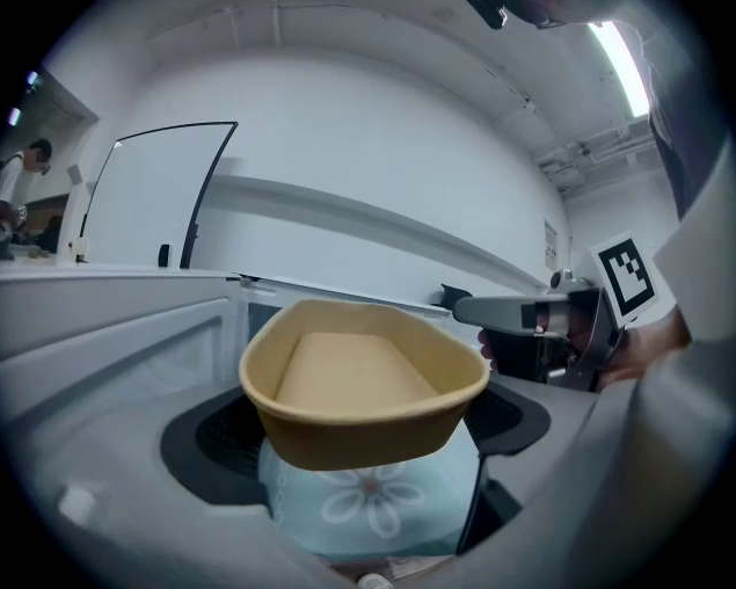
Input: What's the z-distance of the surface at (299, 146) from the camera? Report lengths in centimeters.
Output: The depth is 82.0 centimeters.
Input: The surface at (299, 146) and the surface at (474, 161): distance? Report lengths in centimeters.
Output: ~140.3 centimeters
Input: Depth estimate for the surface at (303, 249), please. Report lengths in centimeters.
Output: The depth is 102.2 centimeters.
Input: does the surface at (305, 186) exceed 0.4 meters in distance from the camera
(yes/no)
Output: yes
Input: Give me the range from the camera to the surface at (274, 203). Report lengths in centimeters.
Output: About 94.9 centimeters.
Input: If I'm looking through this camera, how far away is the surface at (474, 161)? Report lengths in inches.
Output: That's 45.4 inches.
